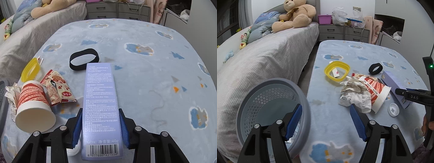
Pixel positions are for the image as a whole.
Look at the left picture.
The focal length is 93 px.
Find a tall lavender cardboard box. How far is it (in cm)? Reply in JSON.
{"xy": [100, 101], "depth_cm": 11.8}
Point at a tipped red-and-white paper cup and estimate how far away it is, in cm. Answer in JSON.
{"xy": [32, 102], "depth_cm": 10.3}
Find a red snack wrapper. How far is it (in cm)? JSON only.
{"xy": [58, 87], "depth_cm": 14.7}
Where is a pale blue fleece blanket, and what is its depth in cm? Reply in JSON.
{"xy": [153, 79], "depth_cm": 17.5}
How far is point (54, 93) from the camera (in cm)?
14.6
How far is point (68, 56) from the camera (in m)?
0.240
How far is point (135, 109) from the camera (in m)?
0.147
